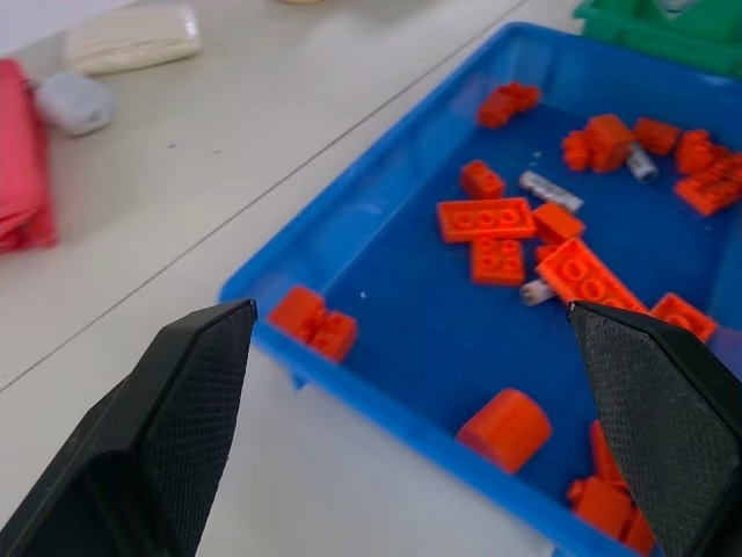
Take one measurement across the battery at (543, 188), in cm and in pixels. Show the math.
True span ≈ 4.8 cm
Opposite edges: (520, 175), (578, 209)
Apparent span = √((578 - 520)² + (209 - 175)²) = 67 px
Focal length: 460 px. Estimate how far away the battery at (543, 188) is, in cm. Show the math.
Depth = focal length · true span / apparent span = 460 · 4.8 / 67 = 33.0 cm
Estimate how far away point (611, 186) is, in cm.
33.7
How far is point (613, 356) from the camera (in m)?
0.085
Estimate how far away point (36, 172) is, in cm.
33.4
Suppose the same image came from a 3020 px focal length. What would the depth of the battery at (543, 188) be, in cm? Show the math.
Depth = focal length · true span / apparent span = 3020 · 4.8 / 67 = 216.4 cm
